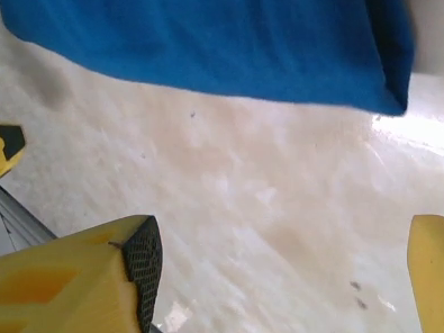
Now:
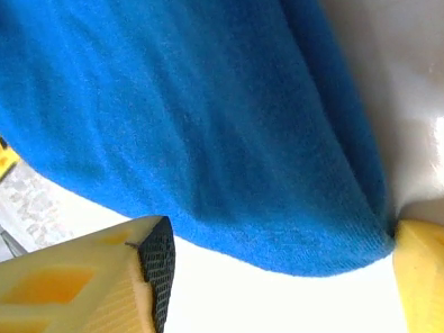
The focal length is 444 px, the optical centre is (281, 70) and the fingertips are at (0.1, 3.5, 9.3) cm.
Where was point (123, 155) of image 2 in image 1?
[184, 25]
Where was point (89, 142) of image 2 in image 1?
[149, 25]
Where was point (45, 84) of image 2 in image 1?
out of view
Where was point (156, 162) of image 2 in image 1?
[215, 23]
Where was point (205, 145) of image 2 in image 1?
out of view
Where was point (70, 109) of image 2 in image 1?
[133, 1]
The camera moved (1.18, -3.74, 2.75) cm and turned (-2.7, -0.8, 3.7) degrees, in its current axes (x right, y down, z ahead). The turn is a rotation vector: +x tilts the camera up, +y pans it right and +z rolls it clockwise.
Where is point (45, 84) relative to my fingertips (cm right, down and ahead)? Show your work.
Same point in image 1: out of view, so can't triangulate
Depth ≈ 13.8 cm
Right of the camera = (x - centre x) * depth / focal length = (45 - 281) * 13.8 / 444 = -7.3 cm
Down from the camera = (y - centre y) * depth / focal length = (84 - 70) * 13.8 / 444 = 0.4 cm
From the fingertips = (right, down, depth) - fingertips = (-7.3, 0.4, 13.8) - (0.1, 3.5, 9.3) = (-7.4, -3.1, 4.5) cm
Would closing now pinch that exact spot? no
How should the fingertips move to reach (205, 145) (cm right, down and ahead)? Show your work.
Same point in image 1: out of view, so can't triangulate
Depth ≈ 9.4 cm
Right of the camera = (x - centre x) * depth / focal length = (205 - 281) * 9.4 / 444 = -1.6 cm
Down from the camera = (y - centre y) * depth / focal length = (145 - 70) * 9.4 / 444 = 1.6 cm
From the fingertips = (right, down, depth) - fingertips = (-1.6, 1.6, 9.4) - (0.1, 3.5, 9.3) = (-1.7, -1.9, 0.1) cm
Would closing now pinch that exact spot? maybe
